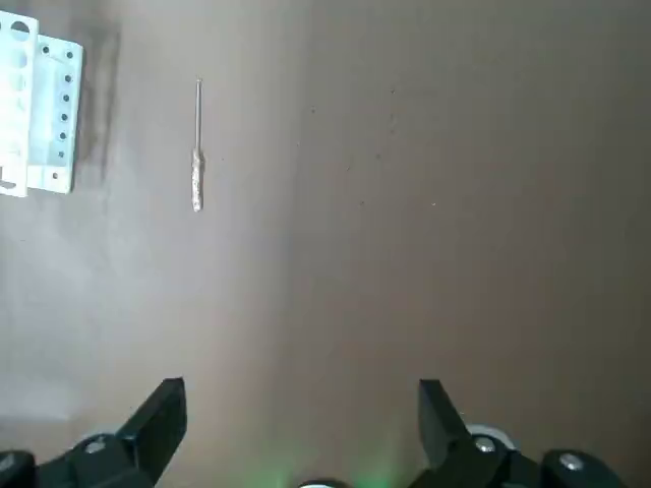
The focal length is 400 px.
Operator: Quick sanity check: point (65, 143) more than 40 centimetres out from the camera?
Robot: yes
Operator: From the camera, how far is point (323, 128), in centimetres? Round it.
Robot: Close to 60 centimetres.
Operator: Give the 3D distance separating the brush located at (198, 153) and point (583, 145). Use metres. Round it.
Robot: Approximately 0.59 metres.
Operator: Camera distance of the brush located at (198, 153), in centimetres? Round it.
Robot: 60 centimetres, roughly.
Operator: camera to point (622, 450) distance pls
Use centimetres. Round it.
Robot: Roughly 69 centimetres from the viewpoint.
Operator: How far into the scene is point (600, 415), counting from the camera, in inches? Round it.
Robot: That's 27 inches.
